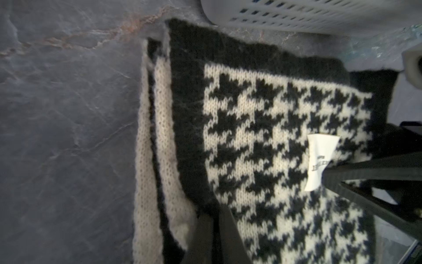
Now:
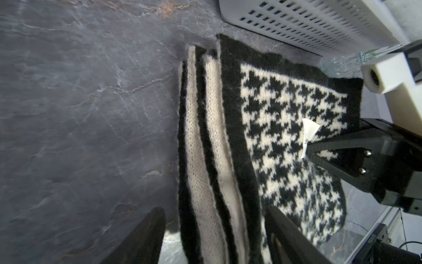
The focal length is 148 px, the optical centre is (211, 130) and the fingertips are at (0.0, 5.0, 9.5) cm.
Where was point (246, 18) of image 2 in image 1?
[239, 17]
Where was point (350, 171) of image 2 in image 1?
[397, 210]
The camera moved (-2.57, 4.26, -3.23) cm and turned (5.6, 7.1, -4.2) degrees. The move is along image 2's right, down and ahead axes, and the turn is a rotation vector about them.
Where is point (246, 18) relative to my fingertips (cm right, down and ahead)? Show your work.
In image 1: (239, 17)
Lens distortion: small, but non-square pixels can throw off triangulation
Estimated depth ≈ 16.2 cm
Right of the camera ≈ 3.8 cm
Down from the camera ≈ -11.5 cm
From the fingertips = (right, down, depth) - fingertips = (3.8, -11.5, 16.2) - (0.0, 5.0, 9.5) = (3.8, -16.5, 6.7) cm
Would the fingertips close on that exact spot? no
